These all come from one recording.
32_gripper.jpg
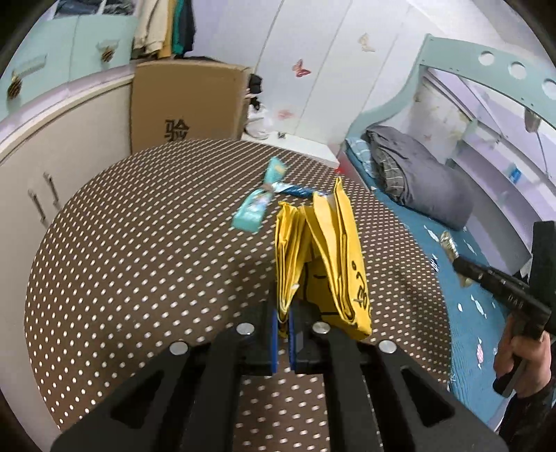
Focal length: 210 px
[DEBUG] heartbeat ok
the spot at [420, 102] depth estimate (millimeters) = 1187
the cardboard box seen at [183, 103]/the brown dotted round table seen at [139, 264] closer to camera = brown dotted round table
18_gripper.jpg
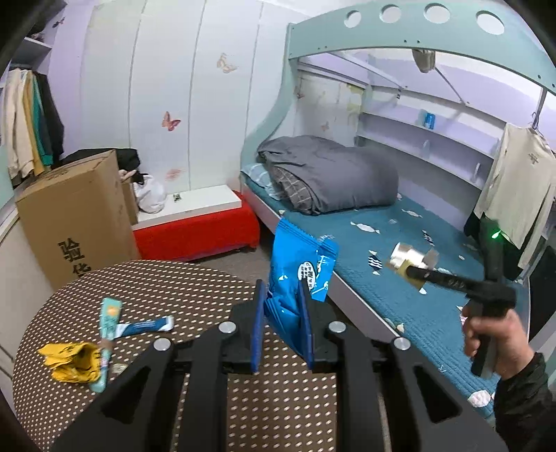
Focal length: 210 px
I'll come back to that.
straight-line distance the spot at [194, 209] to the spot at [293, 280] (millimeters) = 1166
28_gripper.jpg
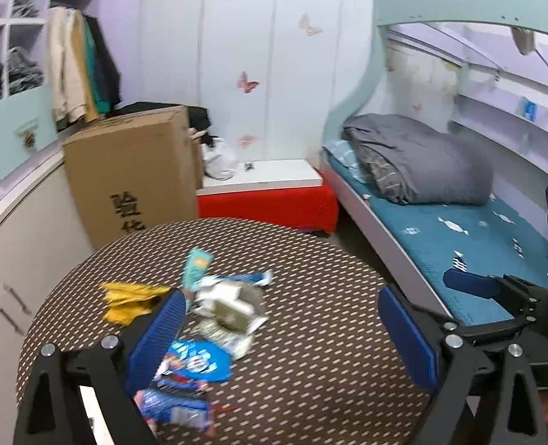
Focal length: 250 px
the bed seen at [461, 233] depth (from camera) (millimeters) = 910
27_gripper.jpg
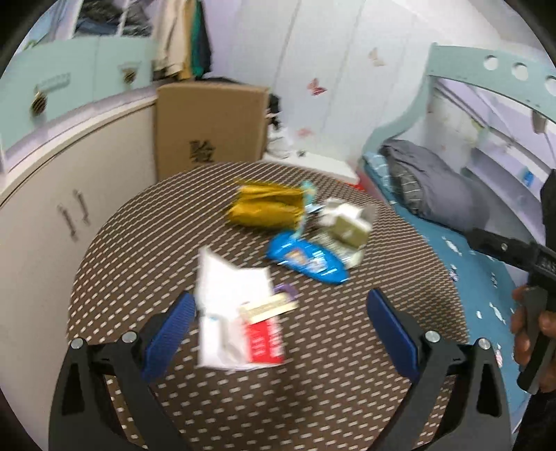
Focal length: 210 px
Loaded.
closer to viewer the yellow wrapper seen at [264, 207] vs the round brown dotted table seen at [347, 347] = round brown dotted table
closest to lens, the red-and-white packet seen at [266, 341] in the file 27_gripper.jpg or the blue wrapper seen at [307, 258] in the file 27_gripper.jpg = red-and-white packet
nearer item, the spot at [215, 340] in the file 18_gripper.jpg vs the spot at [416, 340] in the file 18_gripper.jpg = spot at [215, 340] in the file 18_gripper.jpg
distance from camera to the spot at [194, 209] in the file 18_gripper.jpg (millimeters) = 1169
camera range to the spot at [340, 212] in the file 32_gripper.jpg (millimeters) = 107
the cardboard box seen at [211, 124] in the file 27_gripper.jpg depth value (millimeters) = 714
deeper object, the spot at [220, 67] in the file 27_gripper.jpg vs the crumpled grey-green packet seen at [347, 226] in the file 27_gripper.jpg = spot at [220, 67] in the file 27_gripper.jpg
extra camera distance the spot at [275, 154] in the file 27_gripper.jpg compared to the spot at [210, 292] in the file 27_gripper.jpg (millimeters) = 1115
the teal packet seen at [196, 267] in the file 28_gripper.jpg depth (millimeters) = 330
